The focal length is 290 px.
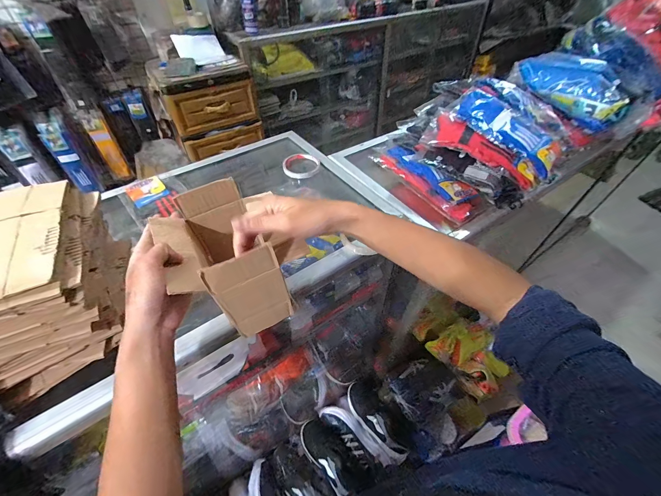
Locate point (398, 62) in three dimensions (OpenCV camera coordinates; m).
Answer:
(0.486, -1.317, 2.079)

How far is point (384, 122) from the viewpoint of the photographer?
227.9 centimetres

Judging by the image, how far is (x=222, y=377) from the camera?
50.9cm

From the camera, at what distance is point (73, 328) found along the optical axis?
33.2 centimetres

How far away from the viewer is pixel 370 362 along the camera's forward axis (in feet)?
3.42

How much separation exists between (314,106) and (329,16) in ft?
1.57

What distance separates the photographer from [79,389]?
1.204ft

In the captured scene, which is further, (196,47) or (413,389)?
(196,47)

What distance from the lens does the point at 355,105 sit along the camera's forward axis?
83.29 inches

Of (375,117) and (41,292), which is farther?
(375,117)

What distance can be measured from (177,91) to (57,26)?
19.89 inches

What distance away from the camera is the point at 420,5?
6.753 ft

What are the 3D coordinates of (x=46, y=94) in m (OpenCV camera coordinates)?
(-1.278, -0.691, 1.319)

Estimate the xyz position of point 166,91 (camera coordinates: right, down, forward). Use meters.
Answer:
(-0.715, -0.685, 1.281)

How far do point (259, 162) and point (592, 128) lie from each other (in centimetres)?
83.8

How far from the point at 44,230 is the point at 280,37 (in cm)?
164.5

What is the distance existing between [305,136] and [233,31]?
2.262 ft

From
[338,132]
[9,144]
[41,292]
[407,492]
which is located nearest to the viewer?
[41,292]

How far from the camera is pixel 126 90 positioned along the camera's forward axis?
1484 mm

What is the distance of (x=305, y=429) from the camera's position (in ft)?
3.21

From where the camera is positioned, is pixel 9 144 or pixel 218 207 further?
pixel 9 144

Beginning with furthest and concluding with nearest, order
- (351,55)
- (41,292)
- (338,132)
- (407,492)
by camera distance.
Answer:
(338,132), (351,55), (407,492), (41,292)

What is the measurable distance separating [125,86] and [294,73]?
881 millimetres
